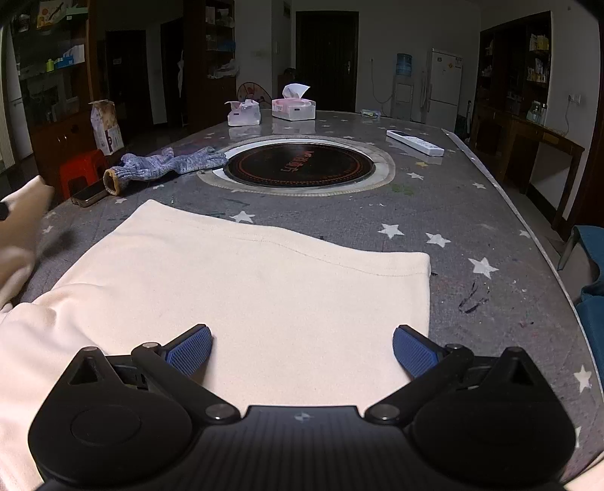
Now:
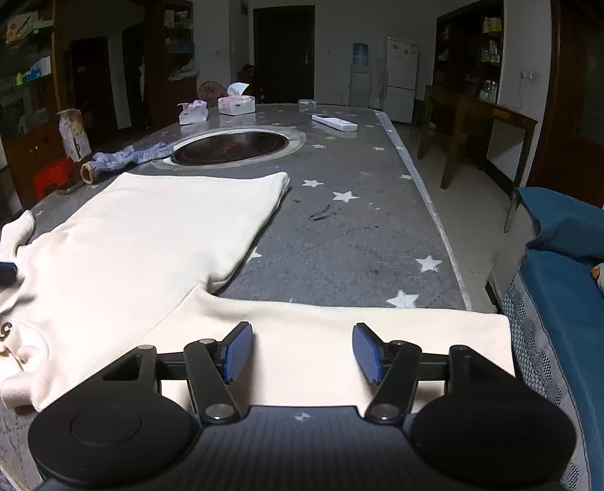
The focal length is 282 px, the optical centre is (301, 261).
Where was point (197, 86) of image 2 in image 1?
[237, 86]
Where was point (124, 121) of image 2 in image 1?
[159, 116]
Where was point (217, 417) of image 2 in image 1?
on the gripper
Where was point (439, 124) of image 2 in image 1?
[480, 142]
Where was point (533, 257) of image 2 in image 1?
[587, 301]
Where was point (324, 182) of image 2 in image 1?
[451, 240]
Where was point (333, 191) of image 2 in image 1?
[468, 257]
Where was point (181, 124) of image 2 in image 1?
[230, 125]
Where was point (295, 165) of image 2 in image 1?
[403, 205]
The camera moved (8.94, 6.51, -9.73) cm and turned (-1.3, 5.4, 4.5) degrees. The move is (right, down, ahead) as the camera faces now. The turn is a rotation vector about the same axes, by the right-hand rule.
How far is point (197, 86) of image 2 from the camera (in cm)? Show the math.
In image 1: (237, 86)
Lens distortion: too large to triangulate
Depth ≈ 349.4 cm
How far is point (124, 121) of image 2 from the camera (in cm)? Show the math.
In image 1: (159, 116)
Lens distortion: too large to triangulate
Depth ≈ 372.6 cm
